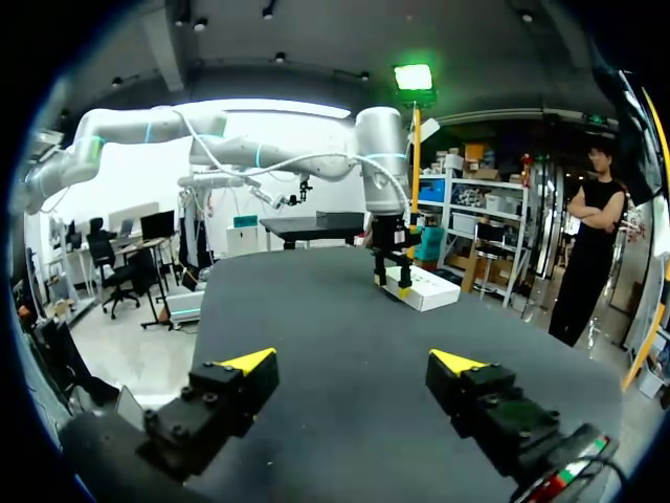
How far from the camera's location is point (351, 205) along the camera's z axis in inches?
149.11

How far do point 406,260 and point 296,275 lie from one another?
37.2 centimetres

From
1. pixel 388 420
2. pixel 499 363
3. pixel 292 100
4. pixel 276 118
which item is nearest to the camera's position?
pixel 388 420

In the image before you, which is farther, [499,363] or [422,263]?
[422,263]

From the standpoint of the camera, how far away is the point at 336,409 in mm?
235

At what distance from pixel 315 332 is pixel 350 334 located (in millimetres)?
65

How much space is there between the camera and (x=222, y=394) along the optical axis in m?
0.06

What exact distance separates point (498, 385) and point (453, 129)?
13.112 ft

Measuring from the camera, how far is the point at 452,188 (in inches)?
104.46

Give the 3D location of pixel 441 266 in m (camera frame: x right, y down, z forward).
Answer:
(1.314, -0.025, 2.978)

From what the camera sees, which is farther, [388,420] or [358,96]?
[358,96]

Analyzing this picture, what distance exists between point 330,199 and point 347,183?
422mm

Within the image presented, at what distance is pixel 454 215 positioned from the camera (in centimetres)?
269.6

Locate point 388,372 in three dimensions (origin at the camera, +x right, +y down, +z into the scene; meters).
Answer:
(0.059, 0.158, 0.304)

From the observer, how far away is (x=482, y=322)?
444mm

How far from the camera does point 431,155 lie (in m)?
3.25

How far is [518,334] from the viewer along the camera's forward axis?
38.0cm

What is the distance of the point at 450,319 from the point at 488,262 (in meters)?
1.86

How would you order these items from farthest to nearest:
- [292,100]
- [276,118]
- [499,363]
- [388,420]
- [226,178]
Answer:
[276,118] > [292,100] > [226,178] > [499,363] > [388,420]

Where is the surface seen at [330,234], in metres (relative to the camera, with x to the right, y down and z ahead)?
(-0.152, -0.263, 1.670)

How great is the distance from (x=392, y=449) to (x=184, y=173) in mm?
3473

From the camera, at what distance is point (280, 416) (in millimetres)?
214
